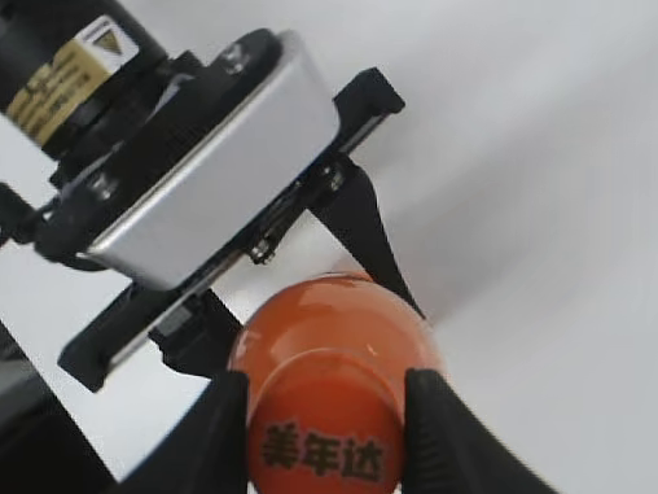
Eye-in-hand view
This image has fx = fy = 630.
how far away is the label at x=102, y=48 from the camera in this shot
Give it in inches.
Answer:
7.8 in
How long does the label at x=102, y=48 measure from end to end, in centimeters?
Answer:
4.4 cm
